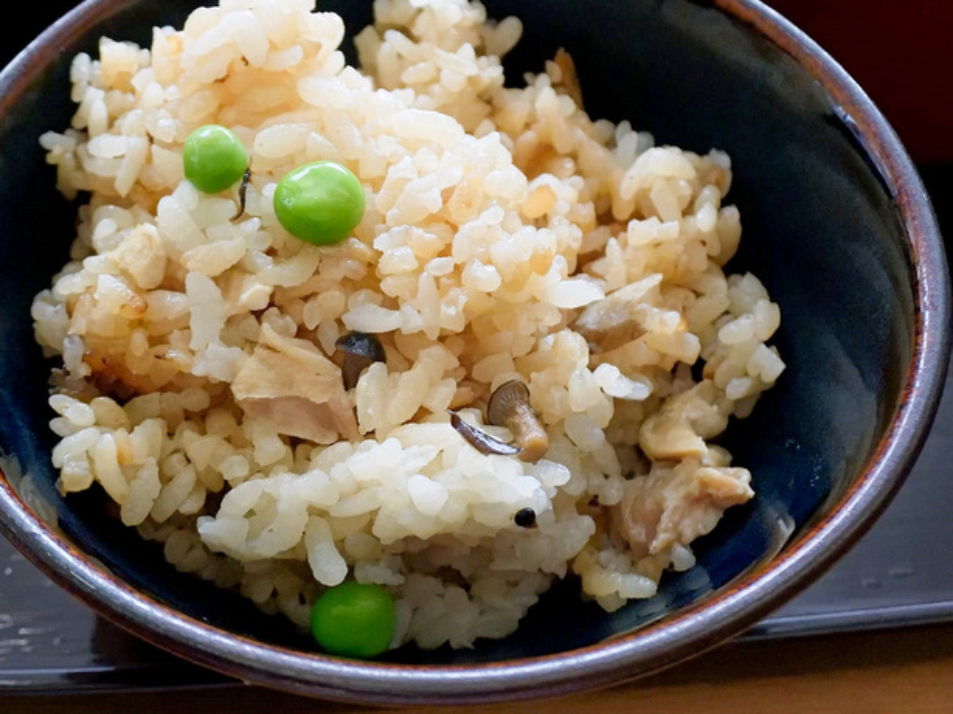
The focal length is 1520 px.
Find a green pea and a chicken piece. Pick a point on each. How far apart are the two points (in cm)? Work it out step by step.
Green pea: pixel (320, 202), depth ≈ 16.6 cm
Chicken piece: pixel (677, 505), depth ≈ 17.2 cm
Difference in the image plane ≈ 5.2 cm
Depth difference = 17.2 - 16.6 = 0.6 cm
Distance = √(difference in the image plane² + depth difference²) = √(5.2² + 0.6²) = 5.2 cm
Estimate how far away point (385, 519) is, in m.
0.16
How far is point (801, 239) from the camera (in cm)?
18.5
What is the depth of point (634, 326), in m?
0.18
